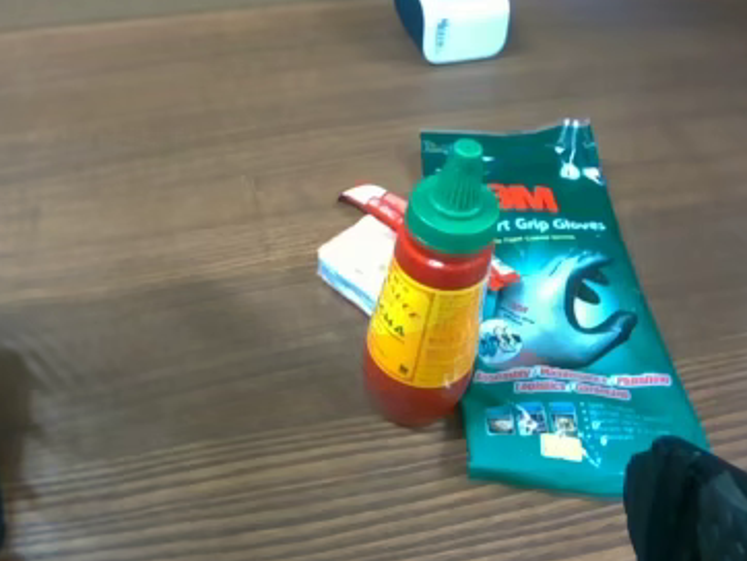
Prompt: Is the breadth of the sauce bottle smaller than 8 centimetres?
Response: yes

